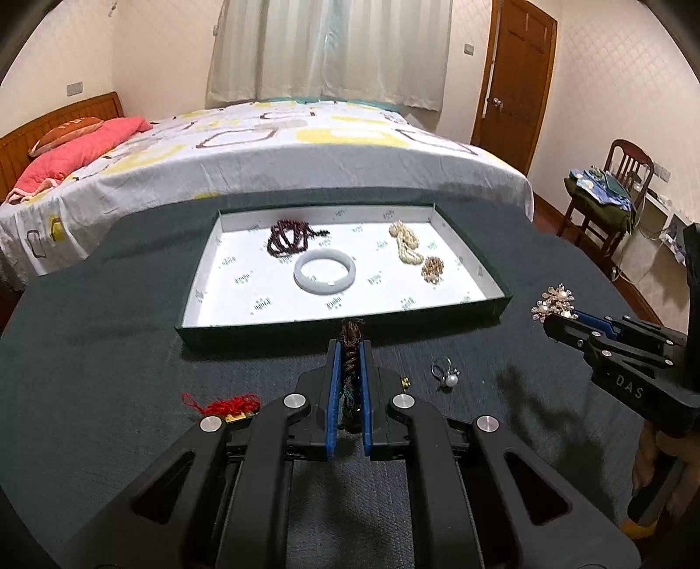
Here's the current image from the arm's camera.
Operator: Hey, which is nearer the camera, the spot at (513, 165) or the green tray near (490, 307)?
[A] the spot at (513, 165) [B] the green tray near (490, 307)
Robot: B
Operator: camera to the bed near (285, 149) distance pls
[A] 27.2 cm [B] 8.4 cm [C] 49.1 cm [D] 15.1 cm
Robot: C
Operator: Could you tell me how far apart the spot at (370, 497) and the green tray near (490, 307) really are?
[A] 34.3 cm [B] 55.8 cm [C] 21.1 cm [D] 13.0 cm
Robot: C
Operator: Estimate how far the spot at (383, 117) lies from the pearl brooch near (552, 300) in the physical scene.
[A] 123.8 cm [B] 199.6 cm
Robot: A
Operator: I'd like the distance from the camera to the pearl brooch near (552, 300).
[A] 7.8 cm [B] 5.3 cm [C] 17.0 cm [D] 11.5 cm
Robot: C
